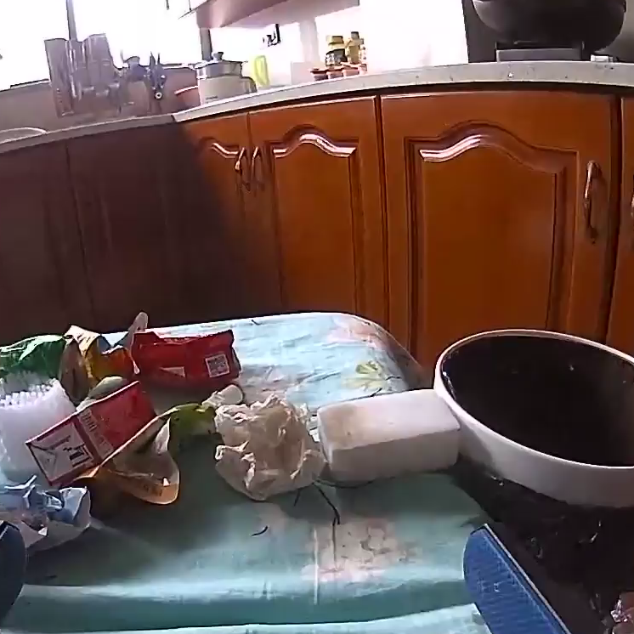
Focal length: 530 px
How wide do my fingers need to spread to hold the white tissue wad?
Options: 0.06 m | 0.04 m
0.06 m
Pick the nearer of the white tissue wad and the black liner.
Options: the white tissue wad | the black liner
the white tissue wad
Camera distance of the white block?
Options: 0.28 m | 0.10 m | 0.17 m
0.28 m
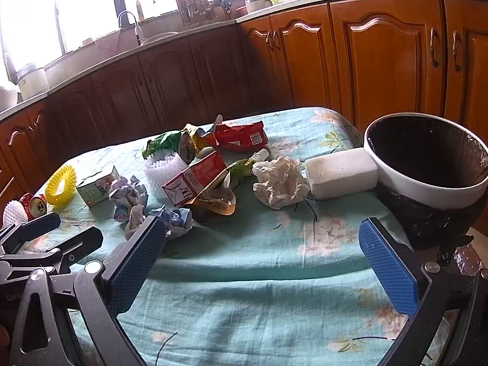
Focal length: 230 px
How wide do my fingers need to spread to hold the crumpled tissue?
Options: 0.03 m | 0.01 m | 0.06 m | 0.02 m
0.06 m
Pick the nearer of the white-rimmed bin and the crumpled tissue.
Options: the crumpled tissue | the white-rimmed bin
the crumpled tissue
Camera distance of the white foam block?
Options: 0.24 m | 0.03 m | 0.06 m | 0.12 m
0.24 m
